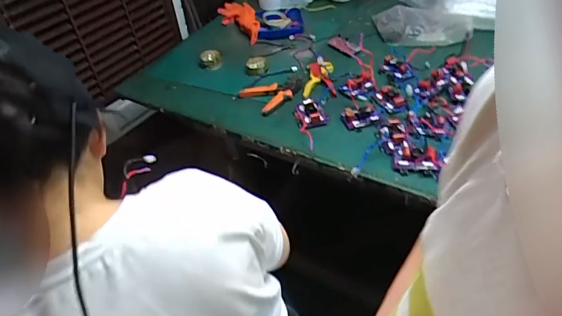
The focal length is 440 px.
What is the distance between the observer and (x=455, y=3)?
4.602ft

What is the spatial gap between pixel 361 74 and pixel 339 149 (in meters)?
0.281

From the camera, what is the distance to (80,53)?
4.561 ft

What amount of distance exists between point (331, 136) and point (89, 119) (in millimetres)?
673

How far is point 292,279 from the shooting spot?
140.0 cm

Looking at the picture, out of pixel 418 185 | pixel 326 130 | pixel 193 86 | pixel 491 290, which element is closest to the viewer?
pixel 491 290

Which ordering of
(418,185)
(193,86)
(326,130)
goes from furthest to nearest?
(193,86), (326,130), (418,185)

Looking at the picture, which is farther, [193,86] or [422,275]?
[193,86]

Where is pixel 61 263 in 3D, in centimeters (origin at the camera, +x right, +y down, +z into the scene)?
(-22.4, 10.8, 44.4)

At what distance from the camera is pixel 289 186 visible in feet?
4.079

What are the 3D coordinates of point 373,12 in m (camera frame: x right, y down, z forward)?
(0.330, -0.518, 1.551)

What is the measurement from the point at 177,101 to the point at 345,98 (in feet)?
1.515

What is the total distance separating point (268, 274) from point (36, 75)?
17.47 inches

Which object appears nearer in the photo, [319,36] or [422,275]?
[422,275]

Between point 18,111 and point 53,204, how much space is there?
0.118m

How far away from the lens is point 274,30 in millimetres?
1413

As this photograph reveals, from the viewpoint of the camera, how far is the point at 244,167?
1.205 metres

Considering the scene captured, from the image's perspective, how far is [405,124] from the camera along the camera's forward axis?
103.5 cm

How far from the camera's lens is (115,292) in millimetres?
454

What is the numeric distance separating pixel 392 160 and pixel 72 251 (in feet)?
2.432

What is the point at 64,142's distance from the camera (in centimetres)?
45.4

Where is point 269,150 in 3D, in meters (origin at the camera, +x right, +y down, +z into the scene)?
(-0.028, -0.018, 1.087)

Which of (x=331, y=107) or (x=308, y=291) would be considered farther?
(x=308, y=291)
